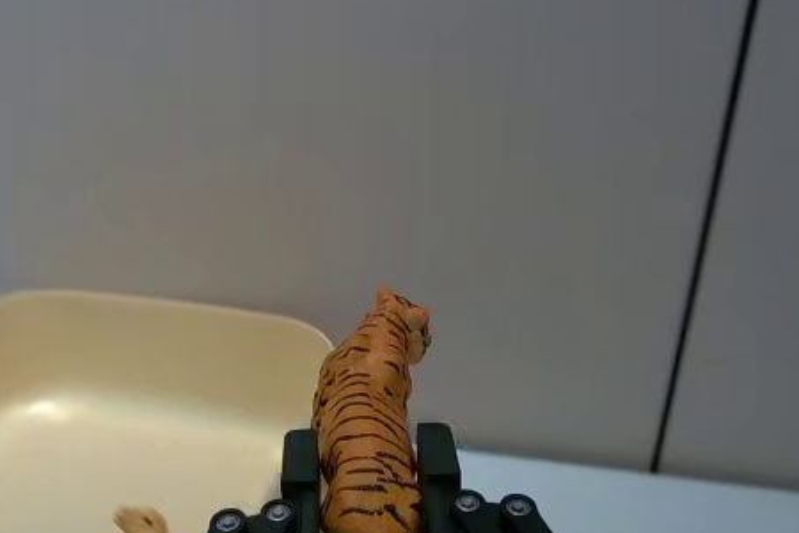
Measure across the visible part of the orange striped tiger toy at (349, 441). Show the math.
Real size ~ 2.3 cm
Endpoints: (316, 440), (412, 444)
Size in pixels = sqrt((412 - 316)**2 + (444 - 440)**2) = 96 px
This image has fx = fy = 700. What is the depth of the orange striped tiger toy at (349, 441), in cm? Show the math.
Depth = focal length * real size / size in pixels = 700 * 2.3 / 96 = 16.8 cm
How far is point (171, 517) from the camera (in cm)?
37.1
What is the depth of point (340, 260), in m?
0.371
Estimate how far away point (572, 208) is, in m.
0.321
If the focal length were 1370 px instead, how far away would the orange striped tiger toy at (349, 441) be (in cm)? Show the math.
Depth = focal length * real size / size in pixels = 1370 * 2.3 / 96 = 32.8 cm
